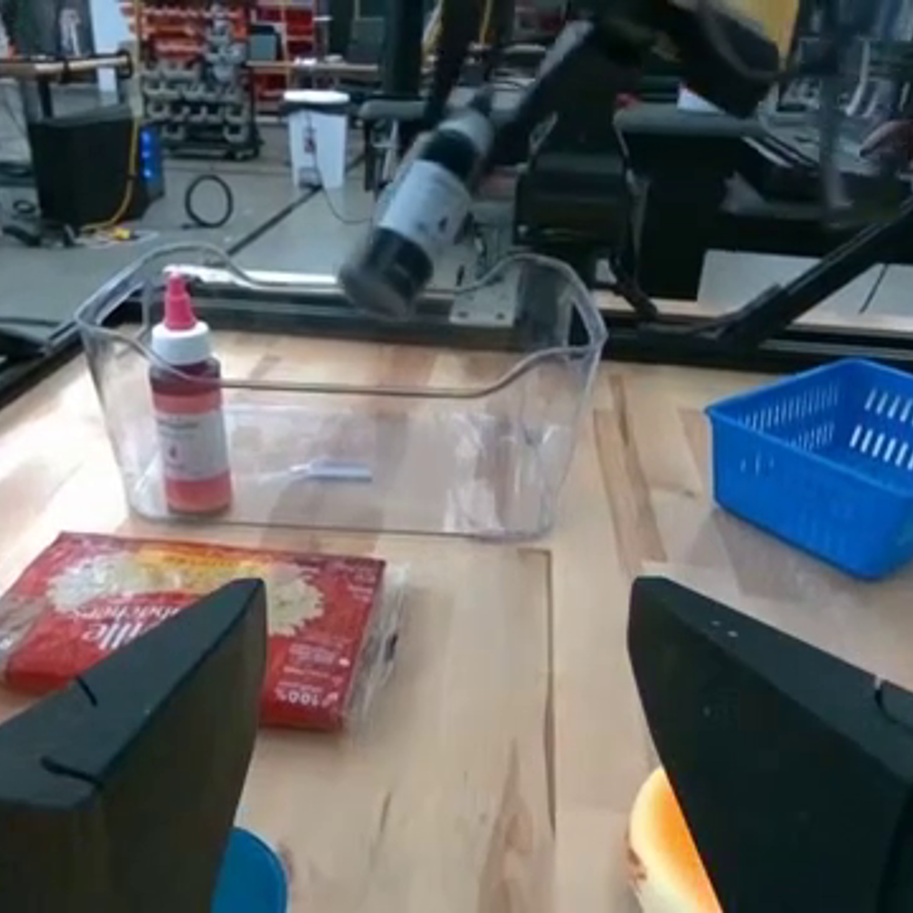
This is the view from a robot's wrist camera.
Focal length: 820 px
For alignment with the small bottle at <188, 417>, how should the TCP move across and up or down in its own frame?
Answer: 102 millimeters left, then 56 millimeters down
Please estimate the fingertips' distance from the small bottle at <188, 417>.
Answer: 300 millimeters
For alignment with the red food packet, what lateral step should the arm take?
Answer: 126 millimeters left
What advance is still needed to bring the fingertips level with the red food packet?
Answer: 210 millimeters
